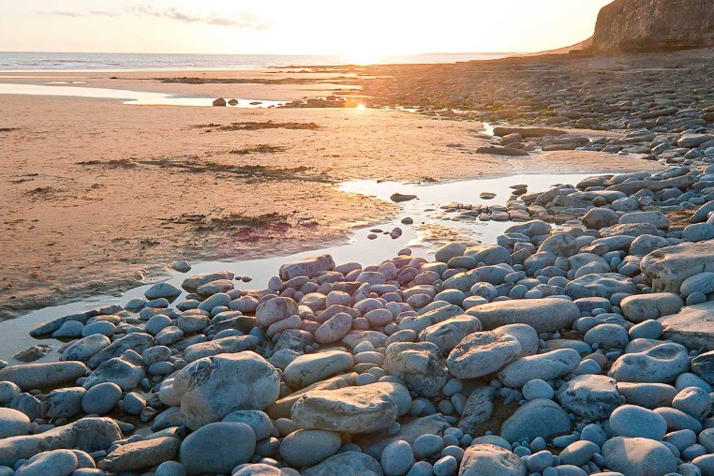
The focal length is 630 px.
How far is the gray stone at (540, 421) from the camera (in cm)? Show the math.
Endpoints: (501, 426), (571, 419)
Real span ≈ 28.8 cm
Apparent span = √((571 − 501)² + (426 − 419)²) = 70 px
Depth = focal length × real span / apparent span = 630 × 28.8 / 70 = 259.2 cm
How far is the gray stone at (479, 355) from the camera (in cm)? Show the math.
Endpoints: (448, 372), (516, 338)
Real span ≈ 35.7 cm
Apparent span = √((516 − 448)² + (372 − 338)²) = 76 px
Depth = focal length × real span / apparent span = 630 × 35.7 / 76 = 295.9 cm
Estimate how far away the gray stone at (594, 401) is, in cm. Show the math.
Endpoints: (557, 398), (623, 398)
Real span ≈ 27.7 cm
Apparent span = 623 − 557 = 66 px
Depth = focal length × real span / apparent span = 630 × 27.7 / 66 = 264.4 cm
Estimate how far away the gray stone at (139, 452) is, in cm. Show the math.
Endpoints: (99, 464), (178, 448)
Real span ≈ 31.9 cm
Apparent span = √((178 − 99)² + (464 − 448)²) = 81 px
Depth = focal length × real span / apparent span = 630 × 31.9 / 81 = 248.1 cm
